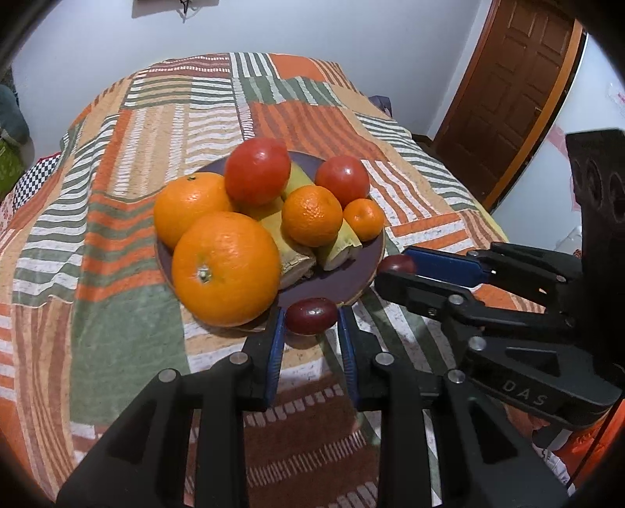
From where the picture was taken, pixel [208, 233] is about 11.2 centimetres away.
The difference in camera distance, the dark plate at pixel [332, 281] minus the dark red grape at pixel [311, 315], is 5.5 centimetres.
Pixel [249, 330] is at a depth of 13.9 centimetres.
The direct distance between the dark red grape at pixel [311, 315] and the dark plate at pixel [332, 281] works out to 5.8 centimetres.
In this photo, of pixel [355, 255] and pixel [479, 356], the one closer to the camera is pixel [479, 356].
Pixel [156, 218] lies at a distance from pixel [208, 233] of about 6.5 centimetres.
